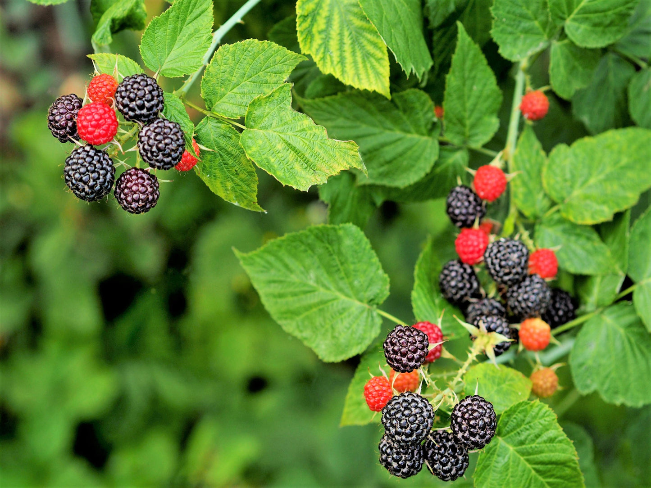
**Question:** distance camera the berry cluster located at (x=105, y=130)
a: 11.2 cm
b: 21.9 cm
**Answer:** b

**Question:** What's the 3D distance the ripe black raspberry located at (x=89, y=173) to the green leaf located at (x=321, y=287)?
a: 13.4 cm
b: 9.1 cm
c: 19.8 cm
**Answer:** b

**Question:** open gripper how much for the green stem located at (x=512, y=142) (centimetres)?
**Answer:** 0.3 cm.

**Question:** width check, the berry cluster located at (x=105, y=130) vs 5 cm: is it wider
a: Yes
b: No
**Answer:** b

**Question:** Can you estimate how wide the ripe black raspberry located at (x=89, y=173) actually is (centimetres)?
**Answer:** 1.4 cm.

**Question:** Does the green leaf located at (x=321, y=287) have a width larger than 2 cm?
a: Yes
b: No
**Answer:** a

